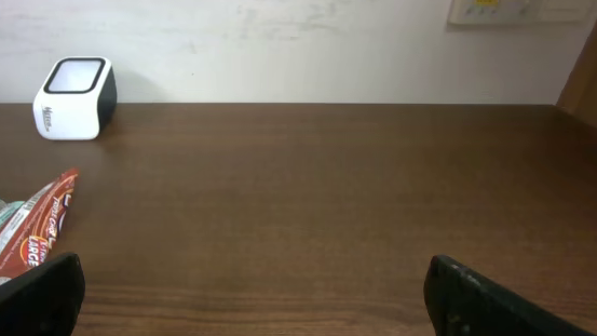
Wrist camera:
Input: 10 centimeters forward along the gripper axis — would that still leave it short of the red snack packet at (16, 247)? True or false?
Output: True.
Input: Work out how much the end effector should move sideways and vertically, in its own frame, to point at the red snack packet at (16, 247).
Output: 20.5 centimeters left, 13.5 centimeters down.
